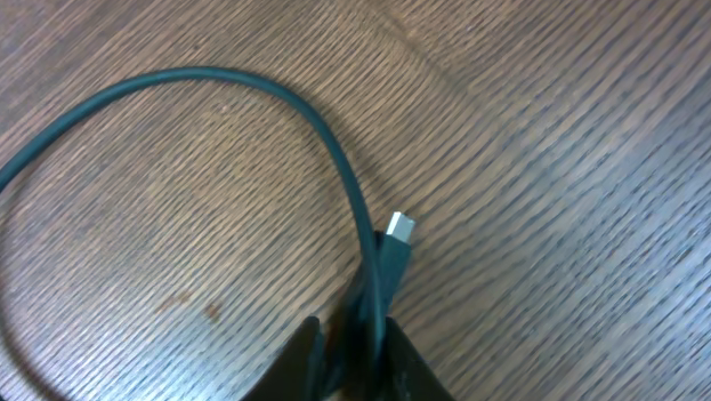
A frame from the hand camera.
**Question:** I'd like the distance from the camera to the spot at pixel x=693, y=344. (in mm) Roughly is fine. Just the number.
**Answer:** 92

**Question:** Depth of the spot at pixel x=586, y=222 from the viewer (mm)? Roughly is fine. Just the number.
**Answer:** 100

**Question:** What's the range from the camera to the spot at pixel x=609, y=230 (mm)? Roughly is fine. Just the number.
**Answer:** 99

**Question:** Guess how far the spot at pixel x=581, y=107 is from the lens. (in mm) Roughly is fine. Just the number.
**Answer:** 106

